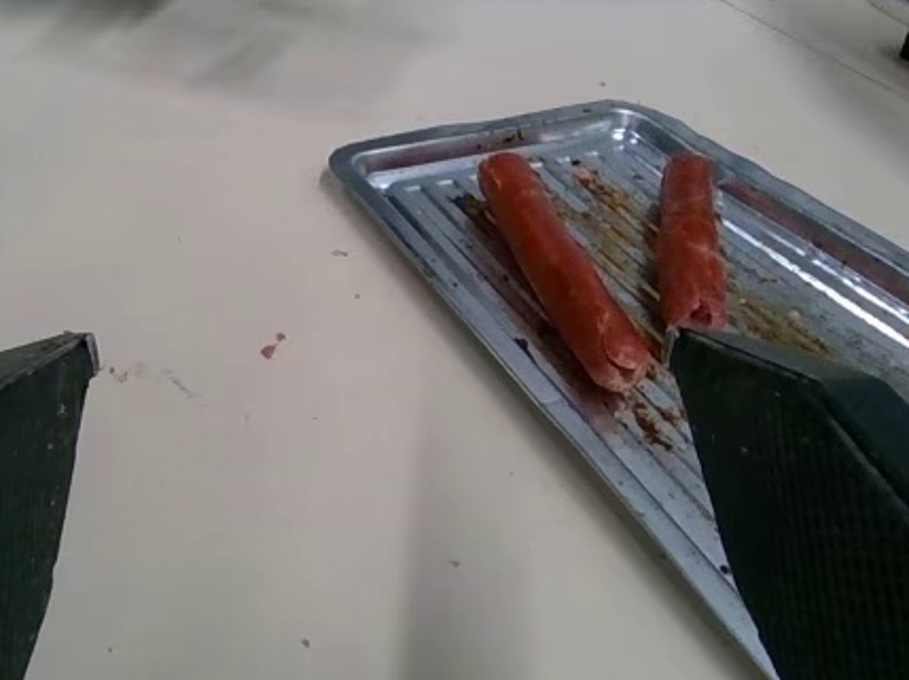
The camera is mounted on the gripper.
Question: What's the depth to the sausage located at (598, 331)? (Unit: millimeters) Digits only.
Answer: 202

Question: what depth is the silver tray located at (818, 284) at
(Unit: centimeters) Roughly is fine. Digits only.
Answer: 25

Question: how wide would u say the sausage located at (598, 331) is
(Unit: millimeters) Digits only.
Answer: 17

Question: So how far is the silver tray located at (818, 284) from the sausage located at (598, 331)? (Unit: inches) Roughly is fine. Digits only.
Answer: 4

